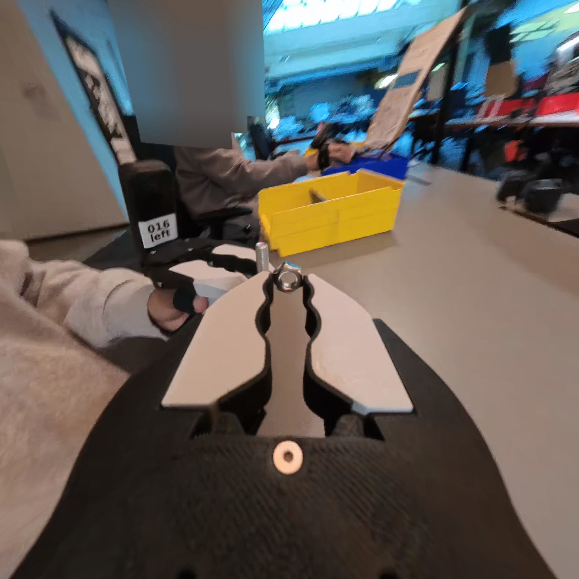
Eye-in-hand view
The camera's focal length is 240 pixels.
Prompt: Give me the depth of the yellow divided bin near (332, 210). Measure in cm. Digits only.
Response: 49.2

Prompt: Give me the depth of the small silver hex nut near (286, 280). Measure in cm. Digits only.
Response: 14.1

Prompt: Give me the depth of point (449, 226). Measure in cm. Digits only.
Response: 54.1

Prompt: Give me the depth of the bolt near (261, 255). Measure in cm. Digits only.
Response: 18.0

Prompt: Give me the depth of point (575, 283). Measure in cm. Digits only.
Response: 33.6

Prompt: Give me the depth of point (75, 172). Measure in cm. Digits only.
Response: 316.8

